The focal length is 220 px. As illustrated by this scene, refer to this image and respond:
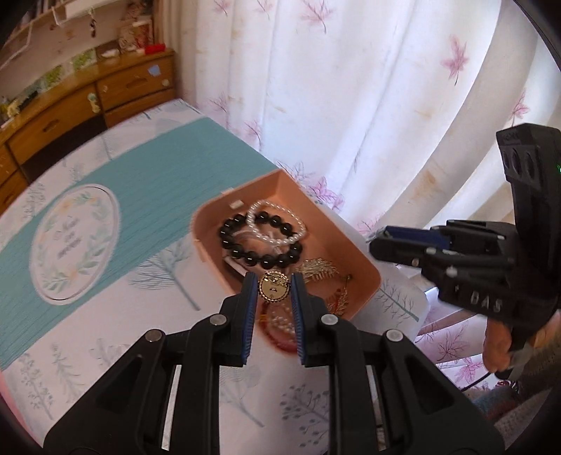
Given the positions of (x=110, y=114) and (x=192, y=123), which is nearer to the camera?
(x=192, y=123)

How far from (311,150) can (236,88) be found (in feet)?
0.859

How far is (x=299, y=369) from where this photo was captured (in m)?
0.175

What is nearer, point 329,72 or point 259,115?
point 329,72

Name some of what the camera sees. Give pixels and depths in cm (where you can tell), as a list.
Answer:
- white pearl bracelet (277,224)
- round gold brooch (274,291): 12.2 cm
- pink jewelry box (365,259): 20.7 cm
- white curtain (351,105): 31.8 cm
- black bead bracelet (259,242)

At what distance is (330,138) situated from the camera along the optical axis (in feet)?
1.276

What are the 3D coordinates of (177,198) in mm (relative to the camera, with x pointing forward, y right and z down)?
(271, -132, -29)

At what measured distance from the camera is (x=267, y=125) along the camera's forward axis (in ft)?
1.415

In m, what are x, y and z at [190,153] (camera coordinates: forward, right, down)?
(0.327, -0.140, -0.112)

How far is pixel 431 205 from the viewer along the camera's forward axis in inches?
8.79

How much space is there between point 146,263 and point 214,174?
161 mm

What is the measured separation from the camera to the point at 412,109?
0.215 metres

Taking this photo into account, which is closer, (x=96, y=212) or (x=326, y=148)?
(x=96, y=212)

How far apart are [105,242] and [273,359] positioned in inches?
9.76

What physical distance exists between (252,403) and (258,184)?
239mm

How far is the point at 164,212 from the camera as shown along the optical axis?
25.6cm

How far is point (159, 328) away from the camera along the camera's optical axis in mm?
177

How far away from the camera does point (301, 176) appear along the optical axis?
49.5 centimetres
